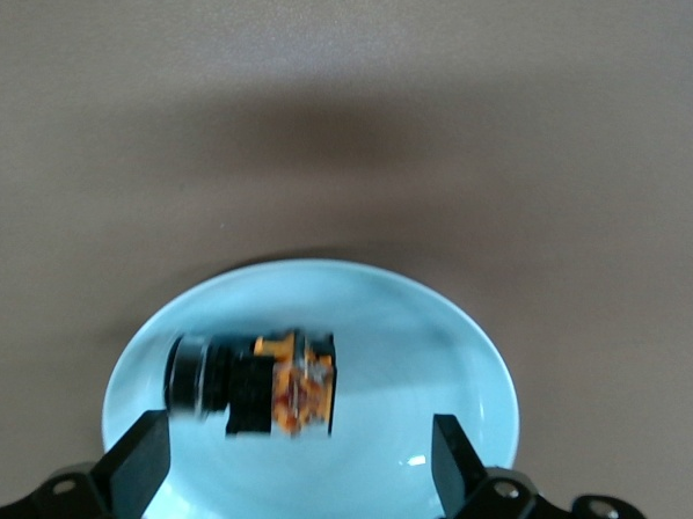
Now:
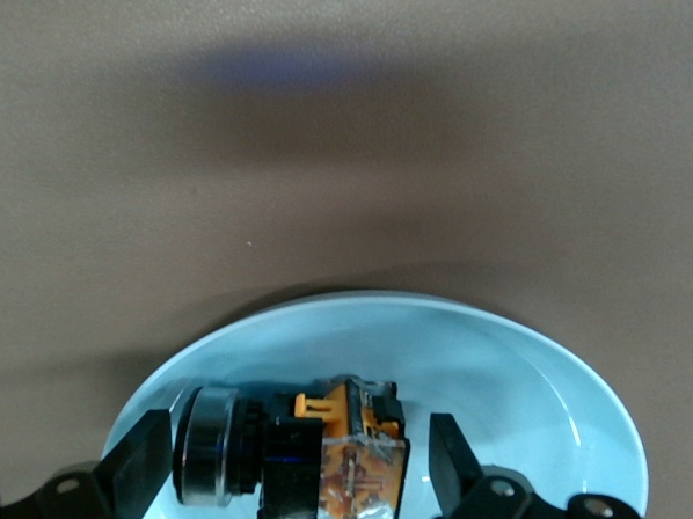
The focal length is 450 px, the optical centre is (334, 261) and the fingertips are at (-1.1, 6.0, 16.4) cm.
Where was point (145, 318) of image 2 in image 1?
[138, 284]
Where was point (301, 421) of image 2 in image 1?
[258, 356]
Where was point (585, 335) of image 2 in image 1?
[477, 299]
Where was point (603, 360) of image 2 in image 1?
[489, 319]
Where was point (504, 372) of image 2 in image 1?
[416, 326]
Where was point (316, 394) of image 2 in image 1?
[272, 337]
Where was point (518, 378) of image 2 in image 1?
[426, 331]
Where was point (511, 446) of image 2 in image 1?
[424, 386]
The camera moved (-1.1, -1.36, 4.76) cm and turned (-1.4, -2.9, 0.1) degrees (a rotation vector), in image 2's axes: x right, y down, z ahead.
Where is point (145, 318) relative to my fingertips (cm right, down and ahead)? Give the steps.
Match in image 1: (138, 284)
Lens distortion: small
Corrected for the turn = (138, 284) rotated by (1.4, 2.9, -0.1) degrees = (165, 273)
Parallax in y = 273 - 318 = -45 px
Pixels from centre = 273 - 261 = 12 px
Depth = (focal length · move down - pixels from centre · move ahead) / parallax = (450 · (-1.36) - 12 · 4.76) / (-45) = (-612 - 57.12) / (-45) = -669.12 / (-45) = 14.9 cm
Right of the camera = (x - centre x) · depth / focal length = (145 - 334) · 14.9 / 450 = -6.3 cm
Down from the camera = (y - centre y) · depth / focal length = (318 - 261) · 14.9 / 450 = 1.9 cm
Offset = (right, down, depth) - fingertips = (-6.3, 1.9, 14.9) - (-1.1, 6.0, 16.4) = (-5.2, -4.1, -1.5) cm
Between the fingers? no
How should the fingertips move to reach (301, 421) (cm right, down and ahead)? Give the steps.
Match in image 1: (258, 356)
Lens distortion: small
Corrected for the turn = (258, 356) rotated by (1.4, 2.9, -0.1) degrees = (282, 344)
Parallax in y = 344 - 421 = -77 px
Pixels from centre = 344 - 261 = 83 px
Depth = (focal length · move down - pixels from centre · move ahead) / parallax = (450 · (-1.36) - 83 · 4.76) / (-77) = (-612 - 395.08) / (-77) = -1007.08 / (-77) = 13.1 cm
Right of the camera = (x - centre x) · depth / focal length = (301 - 334) · 13.1 / 450 = -1.0 cm
Down from the camera = (y - centre y) · depth / focal length = (421 - 261) · 13.1 / 450 = 4.7 cm
Offset = (right, down, depth) - fingertips = (-1.0, 4.7, 13.1) - (-1.1, 6.0, 16.4) = (0.1, -1.3, -3.3) cm
Between the fingers? maybe
